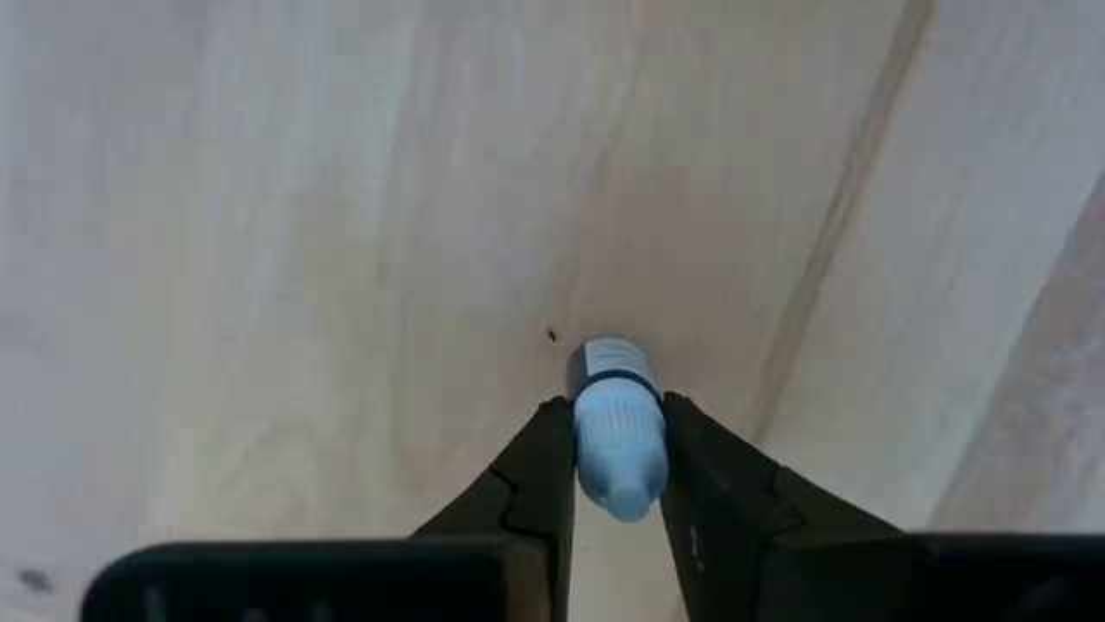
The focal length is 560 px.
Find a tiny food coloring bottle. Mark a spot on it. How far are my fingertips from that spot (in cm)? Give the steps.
Where the fingertips would meet: at (609, 414), depth: about 11.0 cm
Tiny food coloring bottle: at (617, 453), depth: about 8.5 cm
Ahead = object depth - fingertip depth = 8.5 - 11.0 = -2.5 cm
Right of the fingertips: about -0.1 cm
Down from the fingertips: about 0.2 cm
Total distance = sqrt(ahead^2 + right^2 + down^2) = sqrt((-2.5)^2 + (-0.1)^2 + 0.2^2) = 2.5 cm
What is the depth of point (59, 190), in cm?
12.8
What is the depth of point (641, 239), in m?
0.117
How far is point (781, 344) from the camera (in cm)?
11.9
